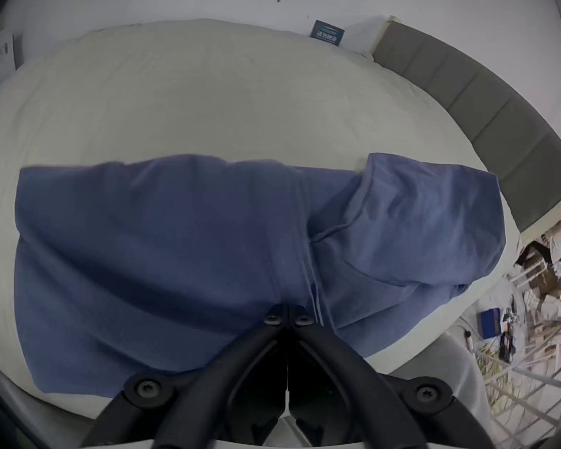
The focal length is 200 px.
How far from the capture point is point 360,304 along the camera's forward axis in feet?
0.428

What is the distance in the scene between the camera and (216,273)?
117 millimetres

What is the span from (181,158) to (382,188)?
17.3cm

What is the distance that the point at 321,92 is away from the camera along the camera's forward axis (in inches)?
11.15

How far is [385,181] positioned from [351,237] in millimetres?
74

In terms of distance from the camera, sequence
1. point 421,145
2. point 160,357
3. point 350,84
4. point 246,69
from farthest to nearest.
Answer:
1. point 350,84
2. point 421,145
3. point 246,69
4. point 160,357

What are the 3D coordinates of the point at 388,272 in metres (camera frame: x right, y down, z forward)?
(0.087, 0.040, 0.148)

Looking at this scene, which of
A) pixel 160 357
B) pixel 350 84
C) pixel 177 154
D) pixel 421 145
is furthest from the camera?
pixel 350 84

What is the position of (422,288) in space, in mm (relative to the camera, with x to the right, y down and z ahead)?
(135, 63, 158)

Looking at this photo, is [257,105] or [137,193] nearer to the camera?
[137,193]

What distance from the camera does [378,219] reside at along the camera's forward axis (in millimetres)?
158

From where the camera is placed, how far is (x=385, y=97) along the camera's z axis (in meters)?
0.383

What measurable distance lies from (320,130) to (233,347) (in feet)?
0.760

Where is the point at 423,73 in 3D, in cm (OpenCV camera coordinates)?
(57.9, -61.4, 53.6)

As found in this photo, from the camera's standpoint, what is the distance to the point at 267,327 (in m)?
0.084

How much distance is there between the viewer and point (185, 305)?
0.107m

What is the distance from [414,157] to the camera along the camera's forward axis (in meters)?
0.266

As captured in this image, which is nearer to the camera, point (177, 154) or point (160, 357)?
point (160, 357)

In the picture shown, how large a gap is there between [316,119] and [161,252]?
0.226 m

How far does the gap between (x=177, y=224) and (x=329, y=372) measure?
116 mm

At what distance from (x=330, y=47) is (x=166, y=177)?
972mm

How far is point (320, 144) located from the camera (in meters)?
0.208

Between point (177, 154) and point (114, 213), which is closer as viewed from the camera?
point (114, 213)
